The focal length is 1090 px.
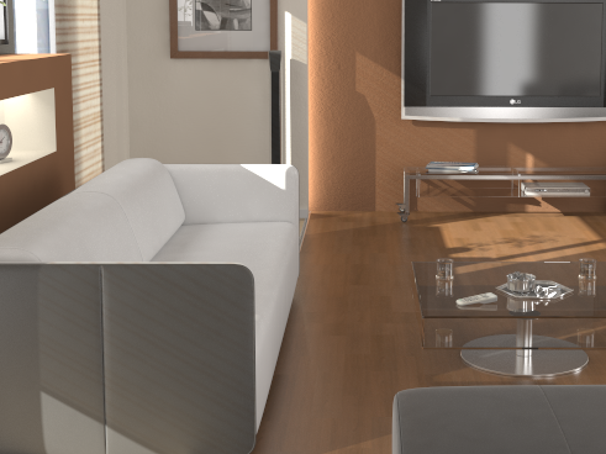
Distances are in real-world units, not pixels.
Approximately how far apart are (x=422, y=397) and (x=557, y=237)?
4.04 metres

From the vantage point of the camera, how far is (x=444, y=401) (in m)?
3.06

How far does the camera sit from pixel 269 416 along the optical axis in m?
3.93

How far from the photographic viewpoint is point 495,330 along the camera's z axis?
4298mm

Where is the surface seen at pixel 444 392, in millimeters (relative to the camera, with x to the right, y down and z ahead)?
(405, 471, 3134)

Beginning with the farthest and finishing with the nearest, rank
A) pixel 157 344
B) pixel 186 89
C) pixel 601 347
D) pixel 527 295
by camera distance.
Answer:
1. pixel 186 89
2. pixel 527 295
3. pixel 601 347
4. pixel 157 344

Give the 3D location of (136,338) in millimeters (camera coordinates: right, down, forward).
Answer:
(-503, 336, 3398)

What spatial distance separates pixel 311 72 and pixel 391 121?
26.4 inches

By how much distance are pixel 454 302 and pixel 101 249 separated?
4.42 ft

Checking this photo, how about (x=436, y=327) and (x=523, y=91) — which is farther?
(x=523, y=91)

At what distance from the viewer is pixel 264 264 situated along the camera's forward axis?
455 cm

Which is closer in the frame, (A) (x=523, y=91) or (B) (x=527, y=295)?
(B) (x=527, y=295)

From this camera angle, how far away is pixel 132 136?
763 cm

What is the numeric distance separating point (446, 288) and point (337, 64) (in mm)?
3536

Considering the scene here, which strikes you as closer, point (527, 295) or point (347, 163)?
point (527, 295)

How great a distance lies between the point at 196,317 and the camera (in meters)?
3.37

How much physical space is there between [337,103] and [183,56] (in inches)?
44.6

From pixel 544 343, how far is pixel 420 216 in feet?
11.8

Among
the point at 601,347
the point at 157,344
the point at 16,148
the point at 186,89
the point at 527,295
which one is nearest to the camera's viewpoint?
the point at 157,344

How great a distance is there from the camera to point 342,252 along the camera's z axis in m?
6.55

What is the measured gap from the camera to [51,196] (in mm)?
5440

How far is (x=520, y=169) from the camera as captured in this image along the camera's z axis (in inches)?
296

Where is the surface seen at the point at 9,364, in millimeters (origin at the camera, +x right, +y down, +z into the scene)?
(-889, 415, 3435)
